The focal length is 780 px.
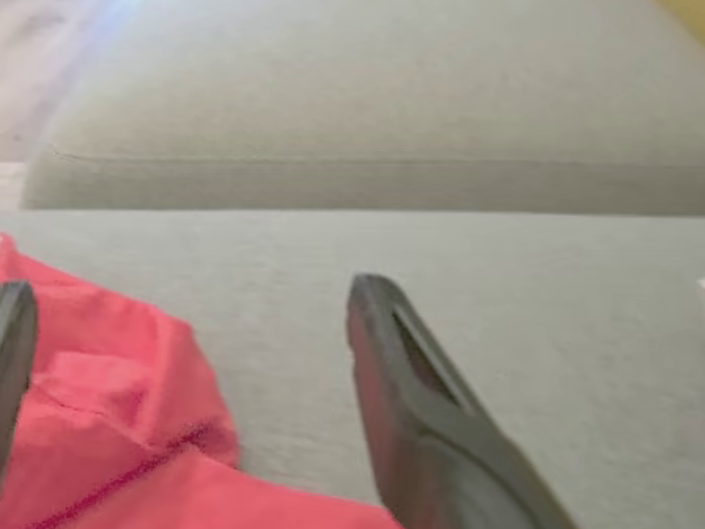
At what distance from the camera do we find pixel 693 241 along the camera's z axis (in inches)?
15.86

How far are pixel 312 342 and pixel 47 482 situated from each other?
0.416 ft

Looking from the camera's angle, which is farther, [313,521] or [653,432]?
[653,432]

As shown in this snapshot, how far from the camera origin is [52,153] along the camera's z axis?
1.813 feet

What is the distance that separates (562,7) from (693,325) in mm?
466

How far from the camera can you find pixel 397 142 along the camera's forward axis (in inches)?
21.56

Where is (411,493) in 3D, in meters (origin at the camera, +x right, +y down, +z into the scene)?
(0.006, 0.025, 0.087)

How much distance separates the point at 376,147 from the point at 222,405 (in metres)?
0.326

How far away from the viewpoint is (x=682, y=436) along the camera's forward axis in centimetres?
27.7

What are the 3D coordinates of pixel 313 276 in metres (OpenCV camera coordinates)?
(-0.017, 0.005, 0.346)

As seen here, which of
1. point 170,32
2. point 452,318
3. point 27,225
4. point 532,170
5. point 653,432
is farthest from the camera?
point 170,32

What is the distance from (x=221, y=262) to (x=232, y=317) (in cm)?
4.6

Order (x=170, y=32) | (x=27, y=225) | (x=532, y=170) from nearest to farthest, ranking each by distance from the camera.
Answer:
1. (x=27, y=225)
2. (x=532, y=170)
3. (x=170, y=32)

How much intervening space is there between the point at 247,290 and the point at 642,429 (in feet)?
0.504

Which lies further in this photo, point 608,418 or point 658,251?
point 658,251

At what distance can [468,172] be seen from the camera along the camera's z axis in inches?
21.28

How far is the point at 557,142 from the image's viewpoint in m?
0.549

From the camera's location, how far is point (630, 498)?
25.3 cm

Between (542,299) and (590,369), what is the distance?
0.045 m

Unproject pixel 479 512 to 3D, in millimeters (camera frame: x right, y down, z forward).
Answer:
(11, 23, 76)

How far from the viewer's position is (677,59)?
2.142ft

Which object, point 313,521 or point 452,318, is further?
point 452,318

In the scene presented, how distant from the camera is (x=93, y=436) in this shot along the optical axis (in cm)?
20.7
